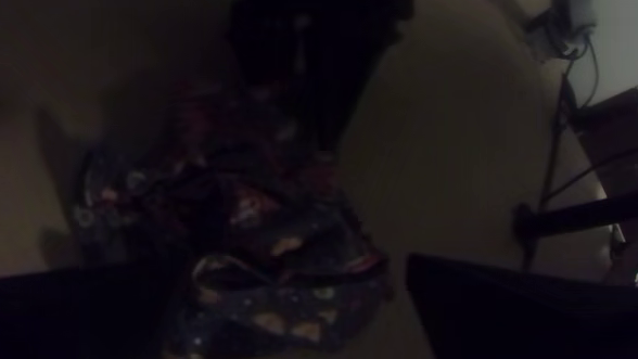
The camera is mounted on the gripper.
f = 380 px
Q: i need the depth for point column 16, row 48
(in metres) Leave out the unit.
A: 0.201
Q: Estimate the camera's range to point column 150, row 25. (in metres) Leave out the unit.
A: 0.255
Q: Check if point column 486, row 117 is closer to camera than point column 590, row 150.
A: Yes.
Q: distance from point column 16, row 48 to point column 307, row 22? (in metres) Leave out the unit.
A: 0.221
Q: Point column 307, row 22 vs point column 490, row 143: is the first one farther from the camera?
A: No.
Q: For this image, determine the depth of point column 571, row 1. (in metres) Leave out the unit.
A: 0.415
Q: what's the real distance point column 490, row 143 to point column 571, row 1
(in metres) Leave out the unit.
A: 0.284
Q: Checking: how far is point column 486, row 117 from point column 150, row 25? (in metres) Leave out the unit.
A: 0.364
